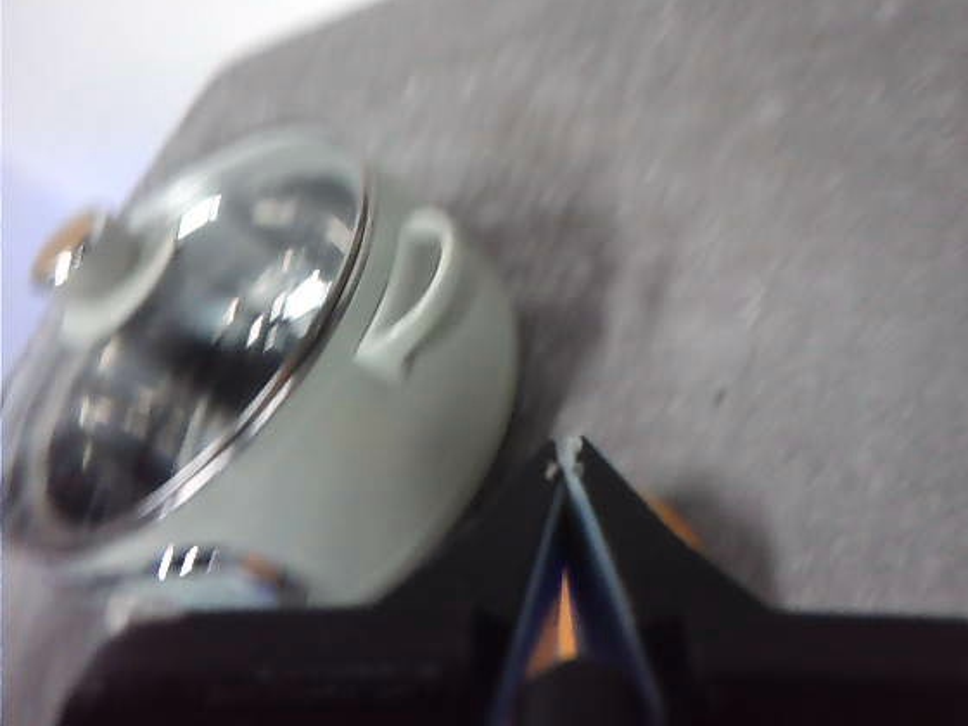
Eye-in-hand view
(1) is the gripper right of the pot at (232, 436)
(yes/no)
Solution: yes
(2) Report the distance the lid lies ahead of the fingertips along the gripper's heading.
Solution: roughly 28.0 cm
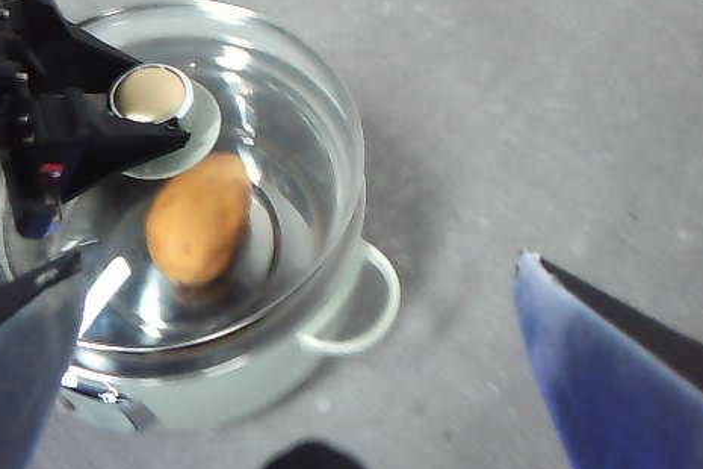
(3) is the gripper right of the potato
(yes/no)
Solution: yes
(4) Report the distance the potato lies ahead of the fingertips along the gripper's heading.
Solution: roughly 27.8 cm
